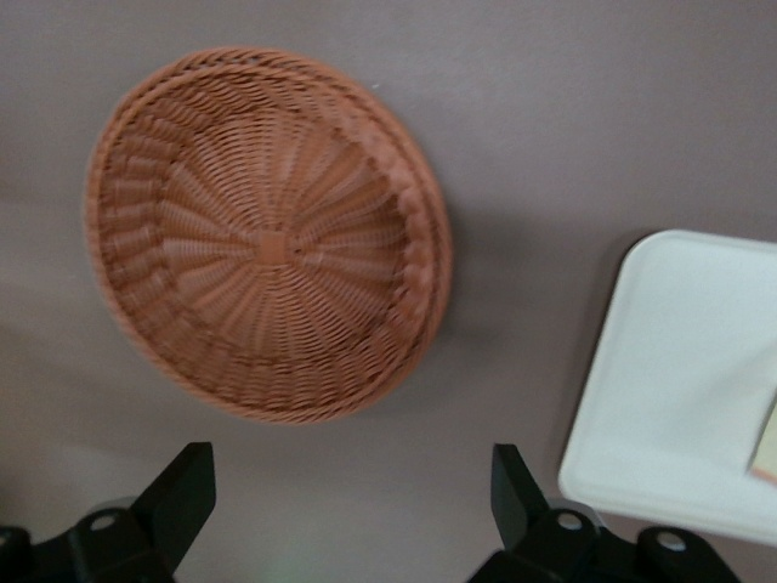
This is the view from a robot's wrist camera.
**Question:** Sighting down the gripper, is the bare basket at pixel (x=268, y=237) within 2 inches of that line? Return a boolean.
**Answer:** false

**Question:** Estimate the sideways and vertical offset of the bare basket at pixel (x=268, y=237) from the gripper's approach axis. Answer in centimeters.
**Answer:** It's 9.0 centimeters left and 6.3 centimeters up.

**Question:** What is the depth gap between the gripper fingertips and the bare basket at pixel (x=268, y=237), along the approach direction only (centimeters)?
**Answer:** Around 24.7 centimeters forward.

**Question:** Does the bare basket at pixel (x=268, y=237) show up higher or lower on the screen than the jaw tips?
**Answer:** The bare basket at pixel (x=268, y=237) is higher in the 2D image.

